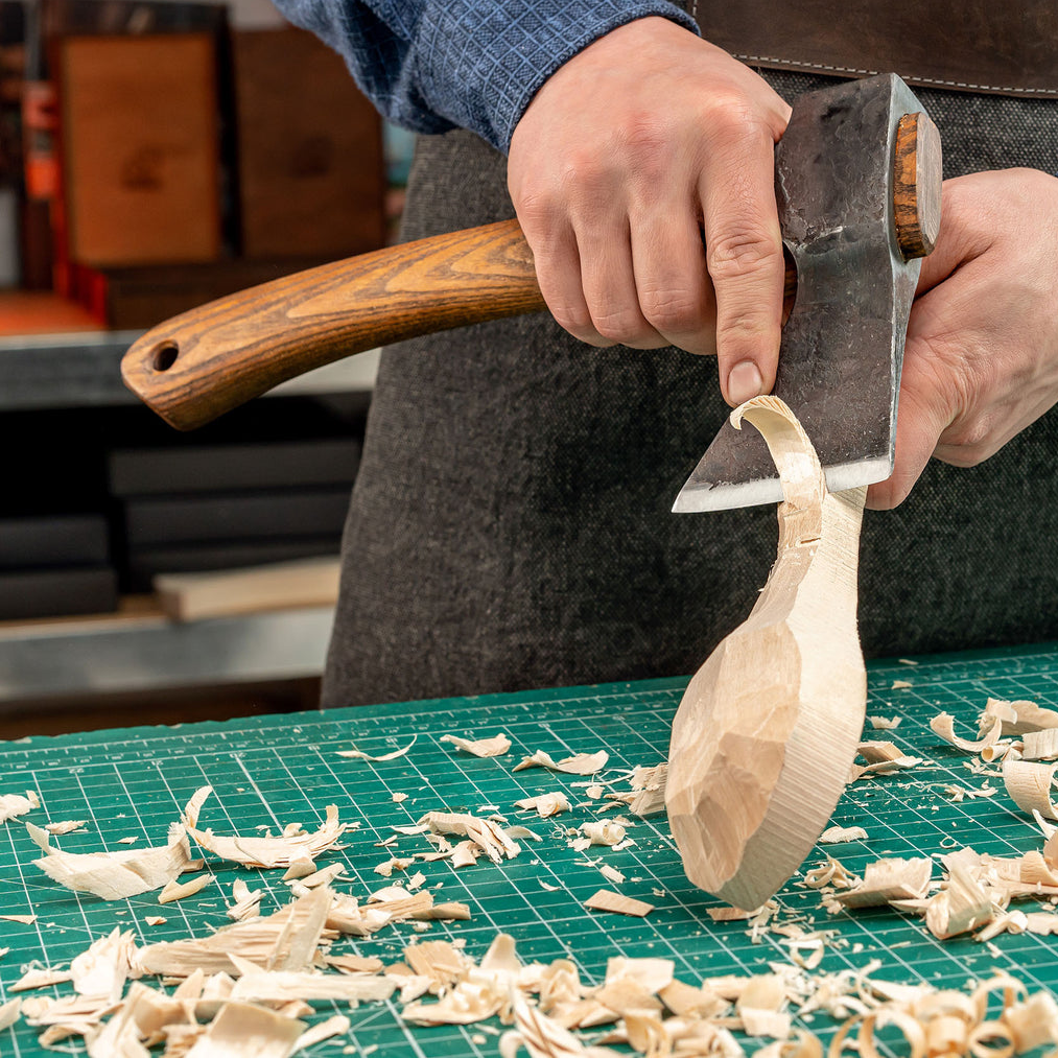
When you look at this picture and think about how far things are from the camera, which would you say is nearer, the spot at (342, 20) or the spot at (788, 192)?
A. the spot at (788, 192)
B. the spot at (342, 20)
A

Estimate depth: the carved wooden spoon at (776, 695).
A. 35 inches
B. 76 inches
A

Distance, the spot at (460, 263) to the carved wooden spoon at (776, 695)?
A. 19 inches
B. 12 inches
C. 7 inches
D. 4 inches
B

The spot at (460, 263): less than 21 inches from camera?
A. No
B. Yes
A

